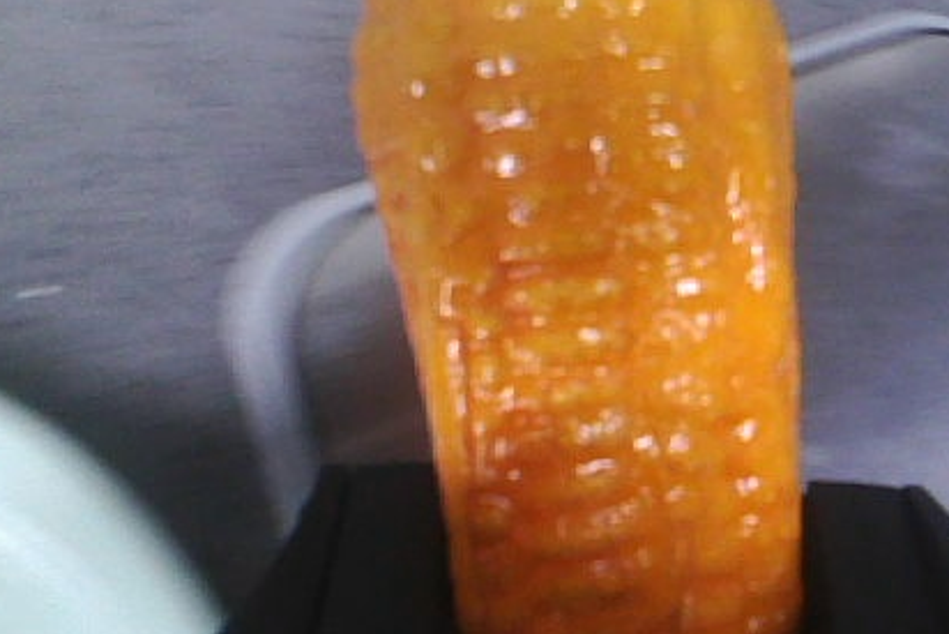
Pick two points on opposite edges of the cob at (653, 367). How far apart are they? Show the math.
Real span ≈ 3.4 cm
Opposite edges: (427, 404), (797, 345)
Span in pixels = √((797 − 427)² + (404 − 345)²) = 375 px
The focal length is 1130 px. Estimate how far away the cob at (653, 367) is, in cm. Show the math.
Distance from the camera = focal length × real span / span in pixels = 1130 × 3.4 / 375 = 10.2 cm
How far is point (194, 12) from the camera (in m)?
0.216
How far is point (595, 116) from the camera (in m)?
0.094
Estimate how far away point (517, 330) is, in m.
0.096
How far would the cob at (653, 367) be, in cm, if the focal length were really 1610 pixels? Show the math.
Distance from the camera = focal length × real span / span in pixels = 1610 × 3.4 / 375 = 14.6 cm
